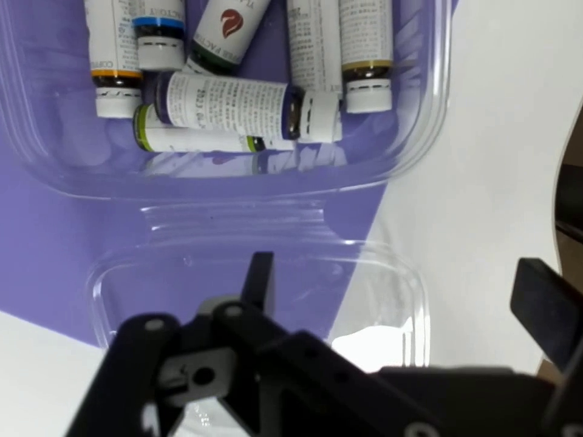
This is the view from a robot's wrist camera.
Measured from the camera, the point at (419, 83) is 0.222 meters away.
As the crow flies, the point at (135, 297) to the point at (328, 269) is 0.118 meters.
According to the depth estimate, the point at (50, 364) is 0.291 meters from the camera.
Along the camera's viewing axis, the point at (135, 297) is 0.271 meters out.
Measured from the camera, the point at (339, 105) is 0.218 meters away.
